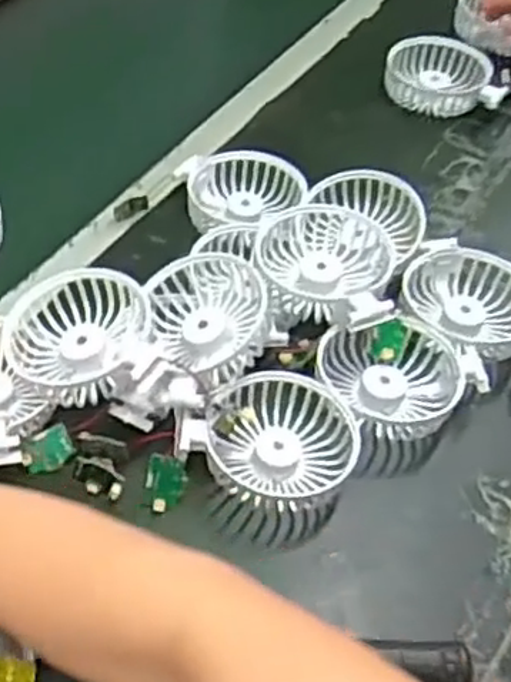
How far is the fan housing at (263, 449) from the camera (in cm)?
52.9
